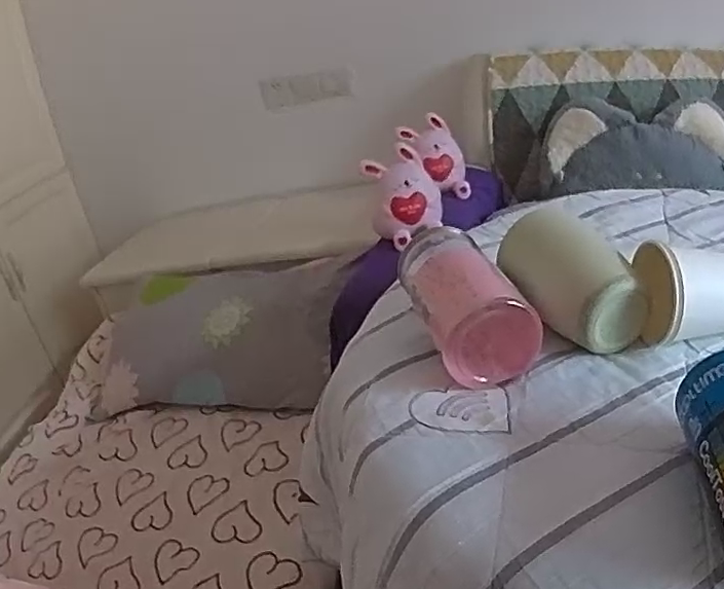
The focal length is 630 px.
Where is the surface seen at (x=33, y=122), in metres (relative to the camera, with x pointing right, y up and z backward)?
(-1.110, 0.621, -1.881)

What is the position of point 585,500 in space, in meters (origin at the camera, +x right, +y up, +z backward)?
(0.116, -0.105, -0.302)

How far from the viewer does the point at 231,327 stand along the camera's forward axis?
1261 mm

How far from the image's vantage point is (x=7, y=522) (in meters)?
1.117

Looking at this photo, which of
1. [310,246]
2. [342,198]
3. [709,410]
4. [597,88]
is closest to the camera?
[709,410]

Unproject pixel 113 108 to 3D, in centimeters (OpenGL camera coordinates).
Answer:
(-80.0, 61.8, -186.7)

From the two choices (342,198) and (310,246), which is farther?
(342,198)

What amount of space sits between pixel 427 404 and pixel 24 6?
2120 millimetres

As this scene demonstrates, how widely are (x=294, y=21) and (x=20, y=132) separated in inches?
38.74

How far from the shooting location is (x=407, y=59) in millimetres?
1503

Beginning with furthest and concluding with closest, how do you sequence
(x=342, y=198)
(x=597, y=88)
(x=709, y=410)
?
(x=342, y=198) → (x=597, y=88) → (x=709, y=410)

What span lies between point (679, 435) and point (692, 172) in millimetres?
874

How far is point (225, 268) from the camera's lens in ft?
4.973

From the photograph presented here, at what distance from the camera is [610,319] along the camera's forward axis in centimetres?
39.4

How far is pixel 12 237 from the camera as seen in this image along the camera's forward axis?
1.817m

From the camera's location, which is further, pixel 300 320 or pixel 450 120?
pixel 450 120

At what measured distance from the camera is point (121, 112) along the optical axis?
186.3 cm

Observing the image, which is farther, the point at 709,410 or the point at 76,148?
the point at 76,148

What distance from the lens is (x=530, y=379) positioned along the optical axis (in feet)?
1.330

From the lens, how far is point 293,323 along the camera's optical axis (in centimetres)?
120.4

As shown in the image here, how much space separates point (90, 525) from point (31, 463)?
348mm

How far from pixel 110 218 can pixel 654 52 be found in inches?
68.81

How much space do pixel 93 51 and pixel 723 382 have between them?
2.011m
